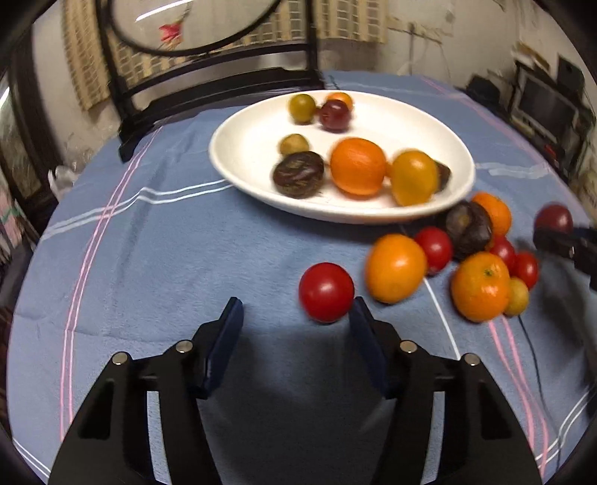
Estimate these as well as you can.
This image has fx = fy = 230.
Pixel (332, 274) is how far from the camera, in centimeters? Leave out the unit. 11.0
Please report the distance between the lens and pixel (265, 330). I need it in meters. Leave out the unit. 0.119
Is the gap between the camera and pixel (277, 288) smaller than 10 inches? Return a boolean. True
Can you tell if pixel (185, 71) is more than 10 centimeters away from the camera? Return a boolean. True
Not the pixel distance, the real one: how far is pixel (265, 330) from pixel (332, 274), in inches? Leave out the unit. 1.9
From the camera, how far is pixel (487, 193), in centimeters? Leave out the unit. 13.3
